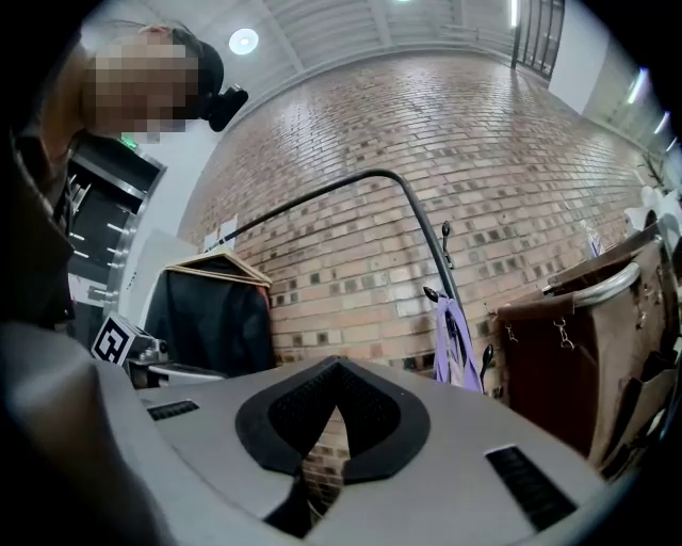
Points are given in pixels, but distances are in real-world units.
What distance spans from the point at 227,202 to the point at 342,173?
108.1 centimetres

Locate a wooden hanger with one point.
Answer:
(217, 271)

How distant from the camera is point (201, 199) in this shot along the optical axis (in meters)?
1.51

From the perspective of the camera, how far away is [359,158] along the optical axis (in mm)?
812

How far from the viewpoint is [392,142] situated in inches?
30.60

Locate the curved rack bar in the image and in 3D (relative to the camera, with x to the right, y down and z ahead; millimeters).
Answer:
(351,180), at (35, -305, 495)

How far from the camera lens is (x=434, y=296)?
31.4cm

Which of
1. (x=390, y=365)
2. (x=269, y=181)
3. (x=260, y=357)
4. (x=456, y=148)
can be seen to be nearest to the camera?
(x=390, y=365)

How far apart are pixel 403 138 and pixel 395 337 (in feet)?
3.52

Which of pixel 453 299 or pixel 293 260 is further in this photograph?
pixel 293 260

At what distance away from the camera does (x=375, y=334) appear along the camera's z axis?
21.66 inches

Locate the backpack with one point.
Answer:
(455, 347)

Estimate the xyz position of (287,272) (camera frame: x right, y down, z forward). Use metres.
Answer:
(-0.256, 0.002, 0.750)

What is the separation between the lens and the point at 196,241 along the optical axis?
1.23m

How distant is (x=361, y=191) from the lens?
738mm

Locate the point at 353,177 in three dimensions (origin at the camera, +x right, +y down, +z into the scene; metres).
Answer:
(0.042, -0.313, 0.487)

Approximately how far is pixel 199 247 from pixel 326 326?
1.39 meters

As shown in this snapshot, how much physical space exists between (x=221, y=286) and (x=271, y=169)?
100.8cm

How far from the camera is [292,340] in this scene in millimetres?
649

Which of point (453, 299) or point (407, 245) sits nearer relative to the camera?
point (453, 299)
